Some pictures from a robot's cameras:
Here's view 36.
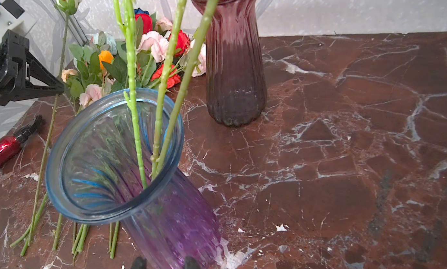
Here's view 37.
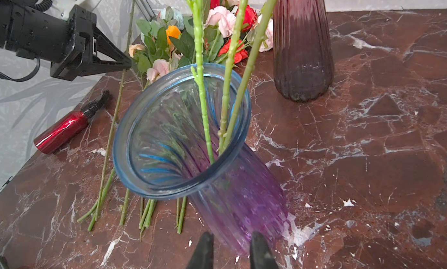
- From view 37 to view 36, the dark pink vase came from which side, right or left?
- Right
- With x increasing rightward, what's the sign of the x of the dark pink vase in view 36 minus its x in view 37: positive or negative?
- Negative
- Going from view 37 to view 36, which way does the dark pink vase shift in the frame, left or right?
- Left
